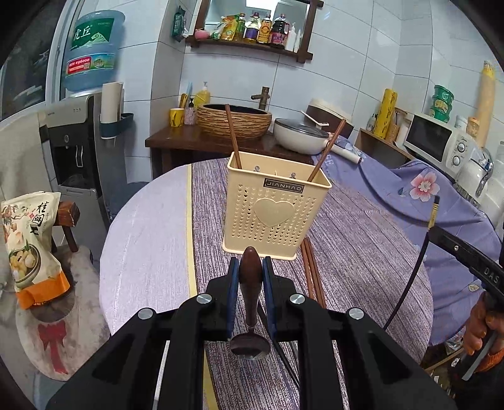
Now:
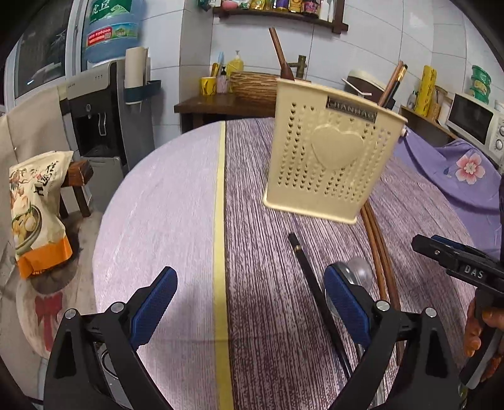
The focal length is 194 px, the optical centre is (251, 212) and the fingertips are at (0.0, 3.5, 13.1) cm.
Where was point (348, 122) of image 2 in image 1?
[281, 194]
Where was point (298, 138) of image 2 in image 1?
[244, 207]
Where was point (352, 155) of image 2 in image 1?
[285, 216]
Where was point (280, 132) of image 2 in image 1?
[230, 203]
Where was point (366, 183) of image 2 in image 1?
[299, 232]
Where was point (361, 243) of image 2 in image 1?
[298, 275]
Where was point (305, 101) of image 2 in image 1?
[248, 182]
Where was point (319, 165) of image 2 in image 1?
[261, 223]
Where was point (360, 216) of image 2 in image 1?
[299, 252]
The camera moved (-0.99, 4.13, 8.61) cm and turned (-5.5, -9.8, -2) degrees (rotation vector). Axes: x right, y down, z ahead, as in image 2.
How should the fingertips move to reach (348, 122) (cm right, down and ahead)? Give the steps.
Match in image 1: (281, 194)
Lens distortion: too large to triangulate
Estimated depth ≈ 15.4 cm
Right of the camera ≈ 9.3 cm
Down from the camera ≈ -8.6 cm
From the fingertips = (right, down, depth) − fingertips = (9.3, -8.6, 15.4) − (0.0, 3.5, 13.1) = (9.3, -12.1, 2.3) cm
Is that point where the fingertips would close? no
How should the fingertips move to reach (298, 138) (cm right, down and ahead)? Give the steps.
Match in image 1: (244, 207)
Lens distortion: too large to triangulate
Estimated depth ≈ 18.2 cm
Right of the camera ≈ 4.7 cm
Down from the camera ≈ -7.4 cm
From the fingertips = (right, down, depth) − fingertips = (4.7, -7.4, 18.2) − (0.0, 3.5, 13.1) = (4.7, -10.9, 5.1) cm
Is that point where the fingertips would close? no
